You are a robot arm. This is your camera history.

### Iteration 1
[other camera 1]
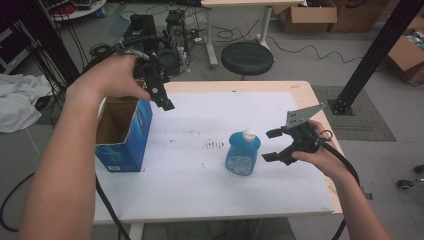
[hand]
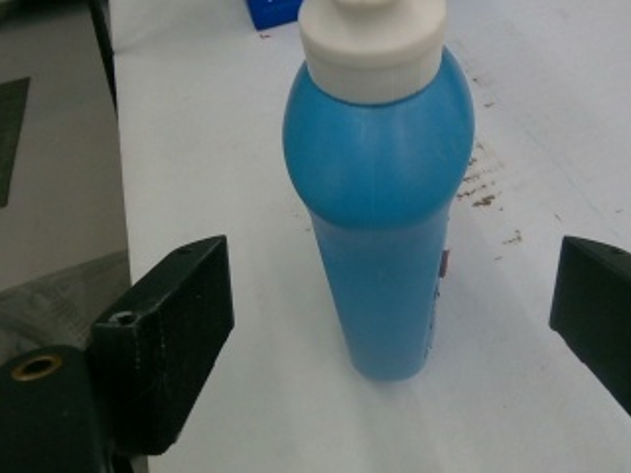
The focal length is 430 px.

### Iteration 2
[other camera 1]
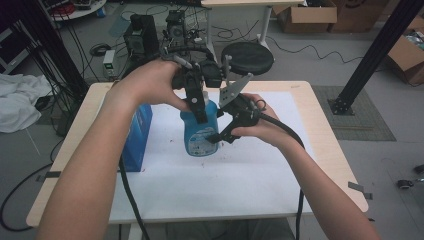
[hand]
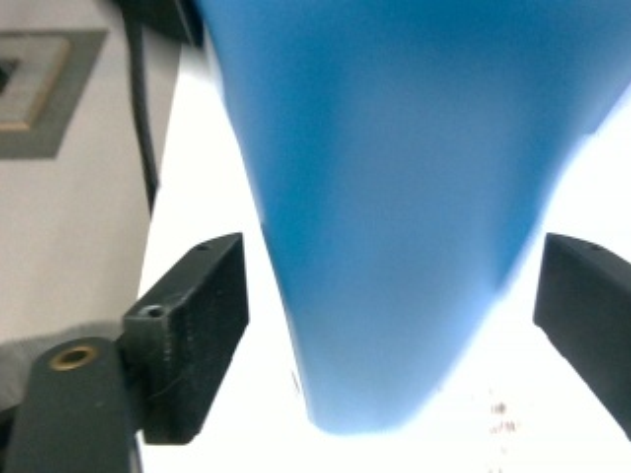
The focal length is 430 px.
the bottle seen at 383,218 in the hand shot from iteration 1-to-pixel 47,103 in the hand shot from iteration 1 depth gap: 140.6 cm
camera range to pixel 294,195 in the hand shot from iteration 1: 30.7 cm
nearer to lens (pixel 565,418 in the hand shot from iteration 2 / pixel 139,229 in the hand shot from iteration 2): pixel 565,418 in the hand shot from iteration 2
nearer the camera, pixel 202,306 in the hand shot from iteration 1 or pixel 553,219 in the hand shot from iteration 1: pixel 202,306 in the hand shot from iteration 1
